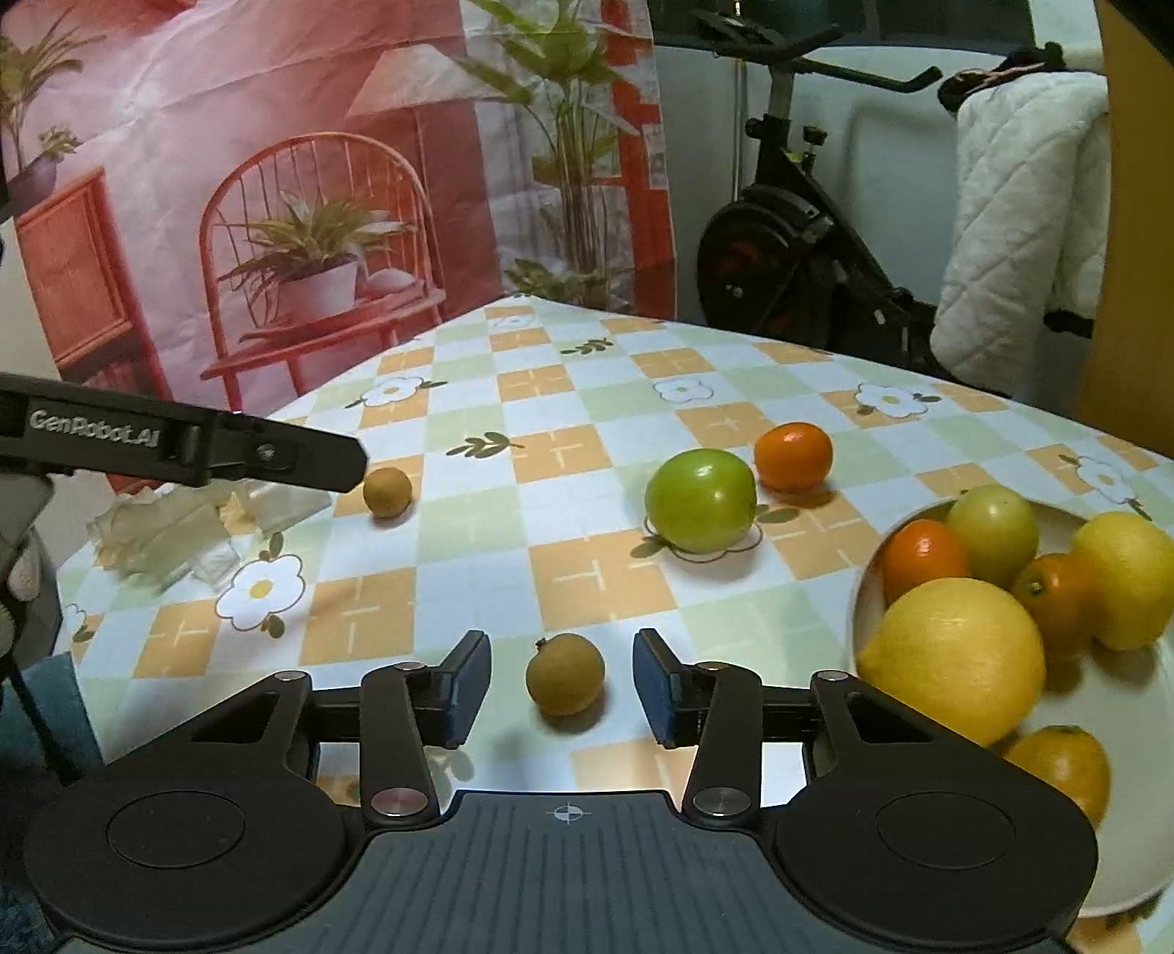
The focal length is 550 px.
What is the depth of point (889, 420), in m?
0.321
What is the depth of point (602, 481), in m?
0.299
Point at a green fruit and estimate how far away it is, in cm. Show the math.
Location: (700, 499)
Edges: (644, 503), (756, 501)
Span in the image = √((756 − 644)² + (503 − 501)²) = 112 px
Physical span ≈ 4.9 cm
Distance from the camera = focal length × physical span ÷ span in the image = 550 × 4.9 ÷ 112 = 24.1 cm
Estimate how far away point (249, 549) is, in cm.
28.9
